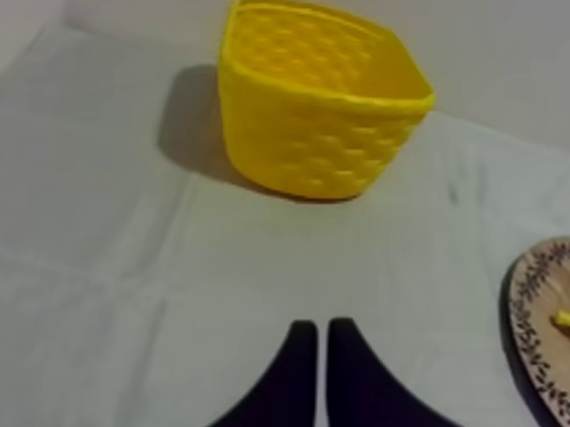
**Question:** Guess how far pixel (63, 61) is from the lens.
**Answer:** roughly 593 mm

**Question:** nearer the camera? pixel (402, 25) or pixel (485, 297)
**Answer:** pixel (485, 297)

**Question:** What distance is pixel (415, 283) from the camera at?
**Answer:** roughly 418 mm

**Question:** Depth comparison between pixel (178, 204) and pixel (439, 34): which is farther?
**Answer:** pixel (439, 34)

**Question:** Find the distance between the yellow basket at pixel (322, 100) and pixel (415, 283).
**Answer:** roughly 165 mm

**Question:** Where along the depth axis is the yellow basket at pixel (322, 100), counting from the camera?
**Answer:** roughly 391 mm

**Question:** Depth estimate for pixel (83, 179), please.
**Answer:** roughly 432 mm

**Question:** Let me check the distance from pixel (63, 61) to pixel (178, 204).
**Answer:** roughly 306 mm

